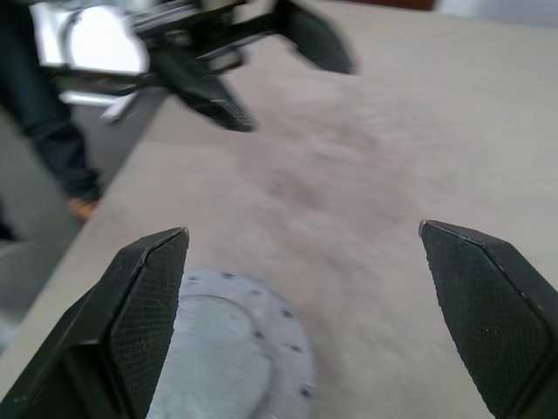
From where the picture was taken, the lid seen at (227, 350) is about sixteen centimetres away.
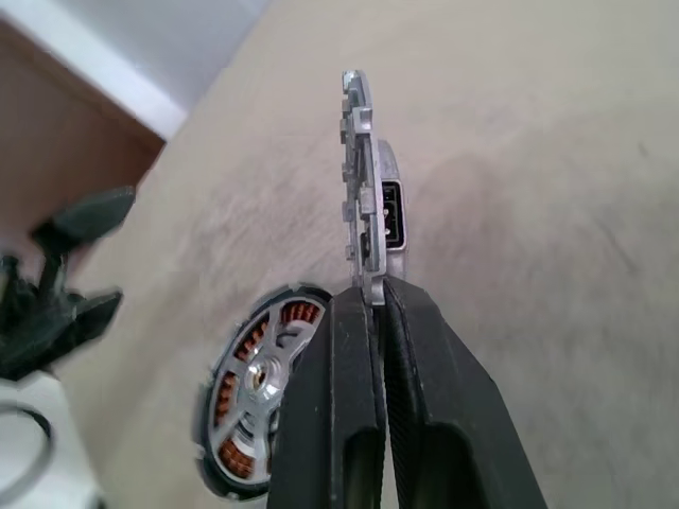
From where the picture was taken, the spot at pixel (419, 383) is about six centimetres away.
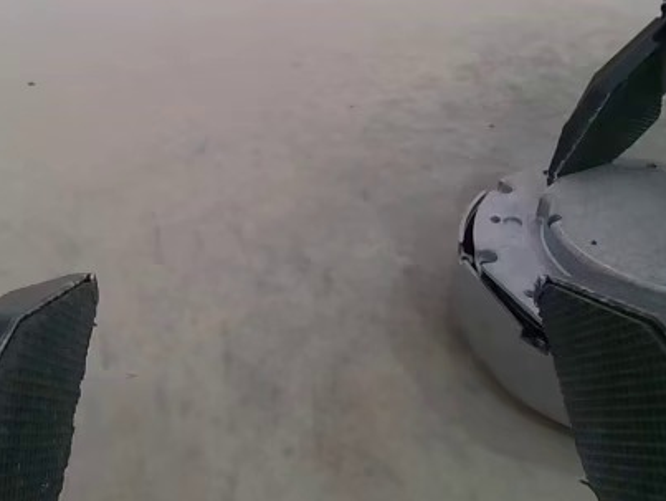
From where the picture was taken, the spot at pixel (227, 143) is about twenty-eight centimetres away.
